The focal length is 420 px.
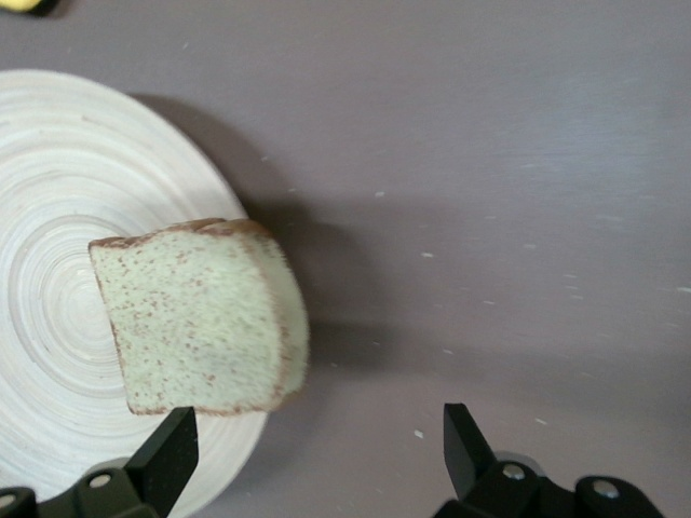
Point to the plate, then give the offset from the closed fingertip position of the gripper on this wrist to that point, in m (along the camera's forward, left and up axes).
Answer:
(55,247), offset (0.126, 0.194, 0.069)

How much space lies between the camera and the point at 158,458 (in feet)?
0.389

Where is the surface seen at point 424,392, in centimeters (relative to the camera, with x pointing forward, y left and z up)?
(26.2, -4.8, -8.3)

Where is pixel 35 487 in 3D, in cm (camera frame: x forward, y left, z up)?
(31.5, 23.8, -17.2)

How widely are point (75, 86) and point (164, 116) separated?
0.049m

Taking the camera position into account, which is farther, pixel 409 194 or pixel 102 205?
pixel 102 205

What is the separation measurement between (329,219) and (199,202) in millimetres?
78

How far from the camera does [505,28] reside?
0.716 feet

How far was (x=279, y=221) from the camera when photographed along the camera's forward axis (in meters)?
0.262

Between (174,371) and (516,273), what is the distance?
0.205 meters

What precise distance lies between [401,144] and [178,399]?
0.197 m

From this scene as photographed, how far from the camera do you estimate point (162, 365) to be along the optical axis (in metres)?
0.245

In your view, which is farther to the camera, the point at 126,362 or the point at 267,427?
the point at 267,427

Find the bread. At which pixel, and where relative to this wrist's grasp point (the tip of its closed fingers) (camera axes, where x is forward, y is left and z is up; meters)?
[200,319], offset (0.060, 0.069, 0.028)

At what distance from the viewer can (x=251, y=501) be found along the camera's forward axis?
30.3 cm

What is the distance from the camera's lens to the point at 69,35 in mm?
272

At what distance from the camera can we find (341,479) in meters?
0.284

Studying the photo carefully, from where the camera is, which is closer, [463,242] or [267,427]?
[463,242]

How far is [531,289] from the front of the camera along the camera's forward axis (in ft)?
0.781
